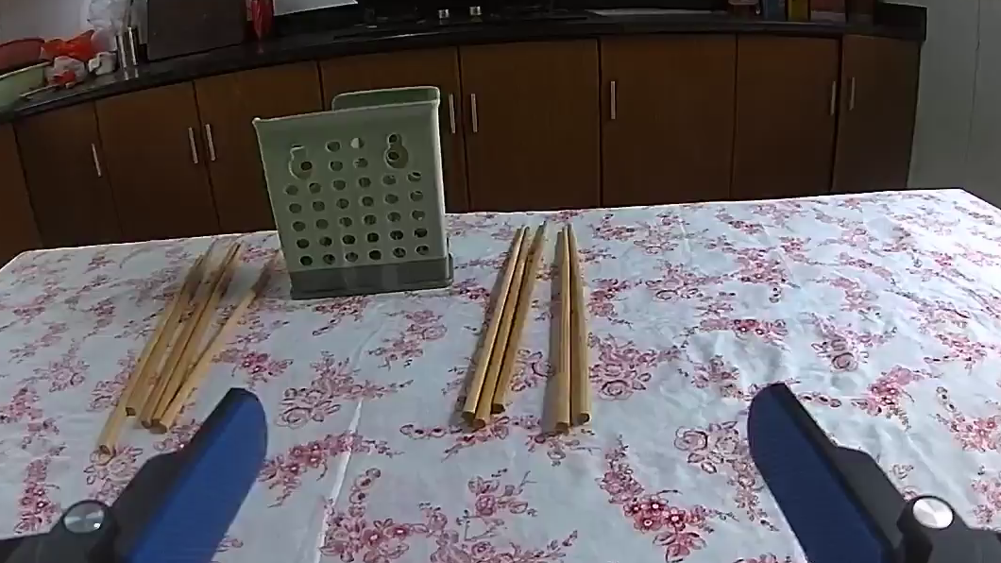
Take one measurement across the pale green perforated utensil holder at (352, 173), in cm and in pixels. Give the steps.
True span ≈ 12.7 cm
Opposite edges: (271, 200), (442, 185)
Apparent span = √((442 − 271)² + (200 − 185)²) = 172 px
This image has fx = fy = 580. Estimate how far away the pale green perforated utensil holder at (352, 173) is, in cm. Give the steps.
Distance = focal length × true span / apparent span = 580 × 12.7 / 172 = 42.8 cm
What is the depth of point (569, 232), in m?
0.523
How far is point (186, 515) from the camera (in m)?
0.073
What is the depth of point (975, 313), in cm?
34.3
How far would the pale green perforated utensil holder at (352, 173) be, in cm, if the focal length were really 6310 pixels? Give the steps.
Distance = focal length × true span / apparent span = 6310 × 12.7 / 172 = 465.9 cm
